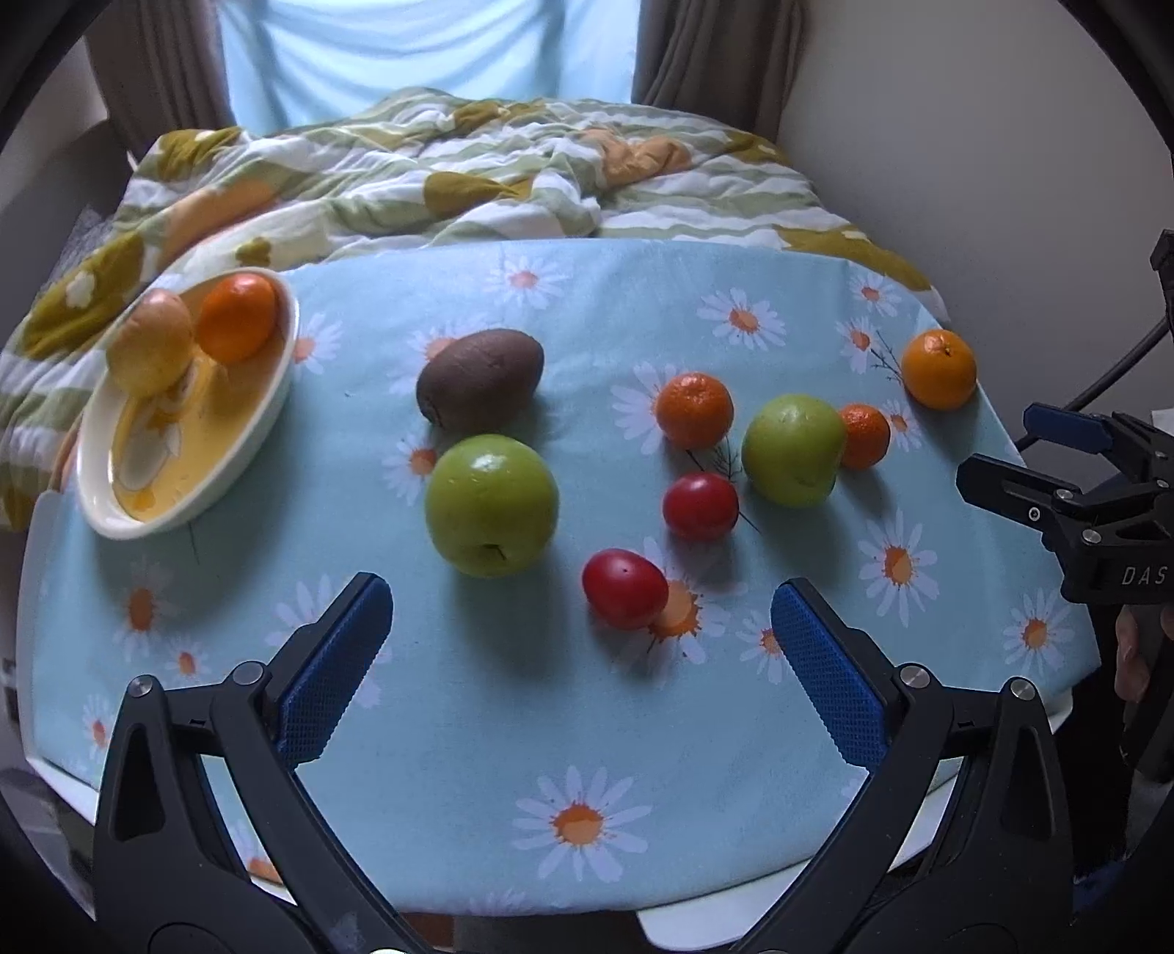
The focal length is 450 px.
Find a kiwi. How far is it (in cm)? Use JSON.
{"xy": [483, 379], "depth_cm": 19.6}
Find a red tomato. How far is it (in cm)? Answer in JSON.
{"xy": [625, 588], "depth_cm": 16.4}
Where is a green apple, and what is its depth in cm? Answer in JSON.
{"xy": [491, 501], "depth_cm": 15.0}
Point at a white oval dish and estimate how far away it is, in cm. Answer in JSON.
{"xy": [205, 494], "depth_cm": 15.7}
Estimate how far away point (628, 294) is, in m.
0.280
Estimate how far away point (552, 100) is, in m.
0.882
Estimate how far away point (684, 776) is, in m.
0.145
